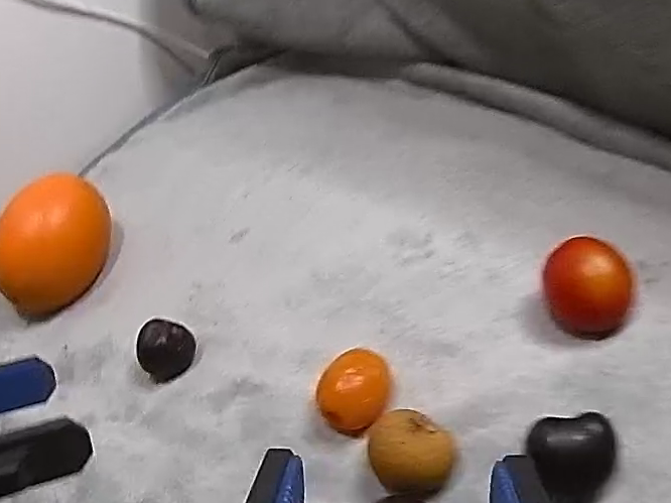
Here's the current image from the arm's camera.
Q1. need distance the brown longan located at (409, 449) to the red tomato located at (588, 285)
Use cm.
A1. 7.8

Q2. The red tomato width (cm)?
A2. 3.2

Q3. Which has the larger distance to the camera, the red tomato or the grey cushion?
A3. grey cushion

